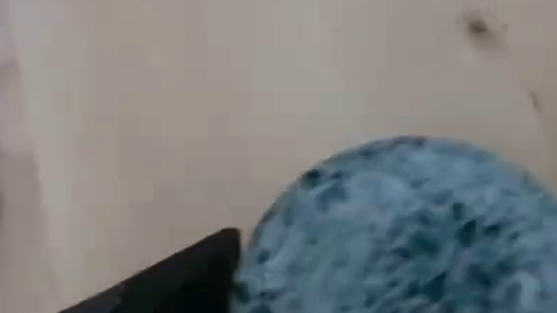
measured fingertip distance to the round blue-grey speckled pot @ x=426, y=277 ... 0.04 metres
